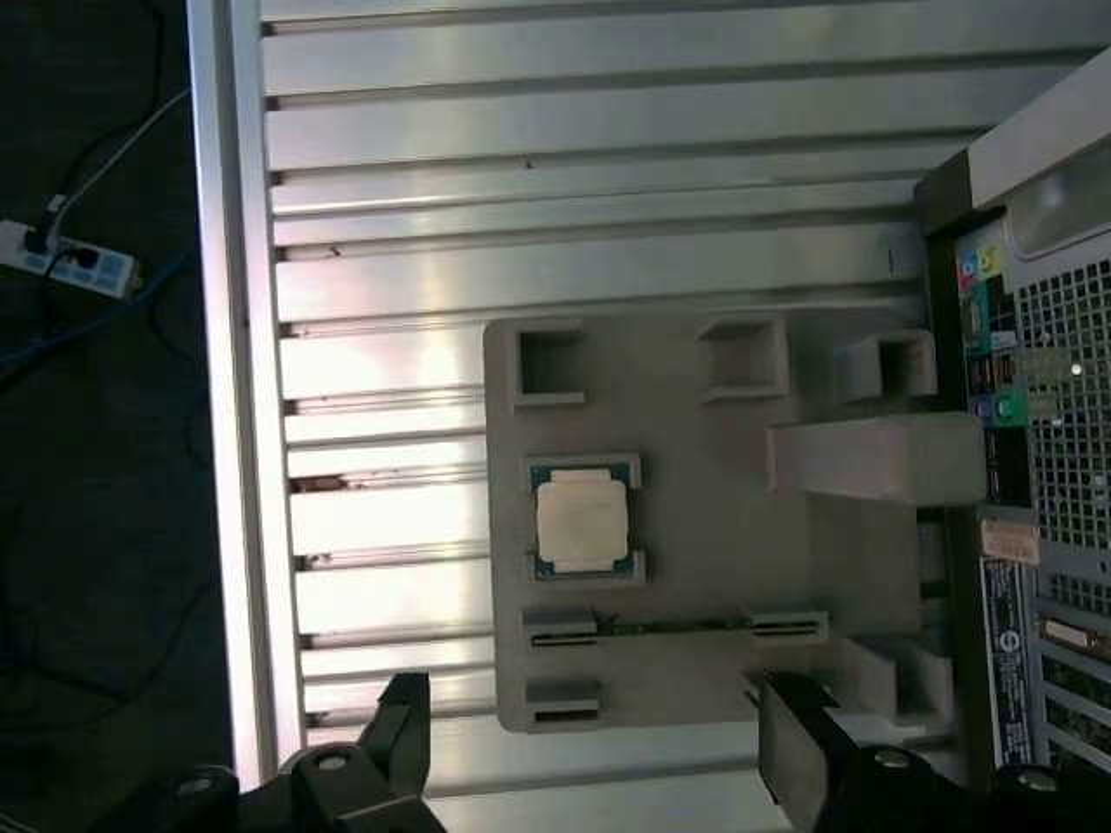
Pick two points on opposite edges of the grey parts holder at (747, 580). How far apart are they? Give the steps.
True size ≈ 21.7 cm
Edges: (489, 525), (914, 511)
Size in pixels = √((914 − 489)² + (525 − 511)²) = 425 px
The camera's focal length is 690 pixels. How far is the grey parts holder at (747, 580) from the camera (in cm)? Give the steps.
Depth = focal length × true size ÷ size in pixels = 690 × 21.7 ÷ 425 = 35.2 cm
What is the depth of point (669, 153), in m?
0.36
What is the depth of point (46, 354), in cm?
114.6
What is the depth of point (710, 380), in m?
0.35
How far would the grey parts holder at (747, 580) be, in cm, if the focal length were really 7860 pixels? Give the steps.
Depth = focal length × true size ÷ size in pixels = 7860 × 21.7 ÷ 425 = 401.3 cm
